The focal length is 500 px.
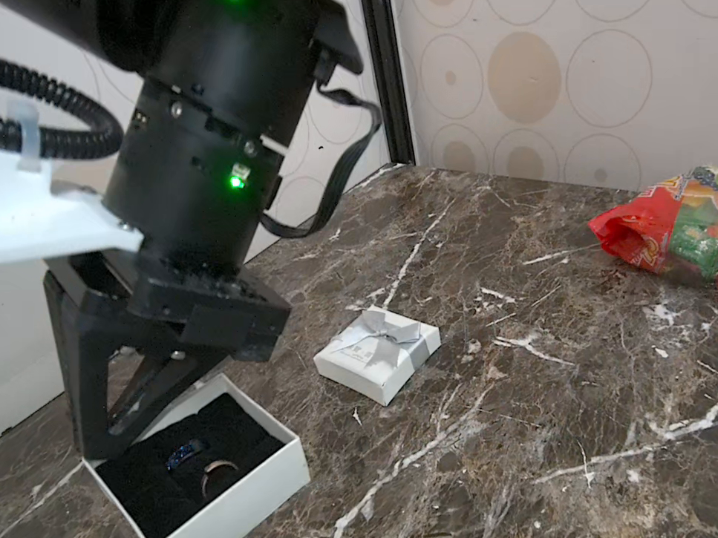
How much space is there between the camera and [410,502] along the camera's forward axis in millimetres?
304

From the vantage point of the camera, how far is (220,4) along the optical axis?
0.659 feet

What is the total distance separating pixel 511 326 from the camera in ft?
1.360

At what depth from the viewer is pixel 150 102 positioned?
0.710ft

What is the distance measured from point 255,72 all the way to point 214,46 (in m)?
0.015

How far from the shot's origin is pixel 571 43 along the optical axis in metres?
0.595

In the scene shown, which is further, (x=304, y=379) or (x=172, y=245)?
(x=304, y=379)

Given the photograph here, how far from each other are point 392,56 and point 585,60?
0.278m

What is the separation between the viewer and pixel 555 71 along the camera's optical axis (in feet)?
2.043

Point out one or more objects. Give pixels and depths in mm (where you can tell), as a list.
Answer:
- lift-off lid box [243, 504]
- red sweet bag [713, 233]: 376 mm

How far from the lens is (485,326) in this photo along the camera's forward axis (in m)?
0.423

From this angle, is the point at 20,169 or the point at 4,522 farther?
the point at 4,522

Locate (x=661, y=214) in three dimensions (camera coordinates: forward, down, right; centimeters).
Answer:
(40.4, -4.5, 26.5)

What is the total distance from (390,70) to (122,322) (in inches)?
24.94

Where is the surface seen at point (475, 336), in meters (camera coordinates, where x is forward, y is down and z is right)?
(0.417, 0.055, 0.102)

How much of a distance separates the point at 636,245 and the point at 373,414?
10.90 inches

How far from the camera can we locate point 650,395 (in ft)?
1.033

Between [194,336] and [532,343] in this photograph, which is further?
[532,343]
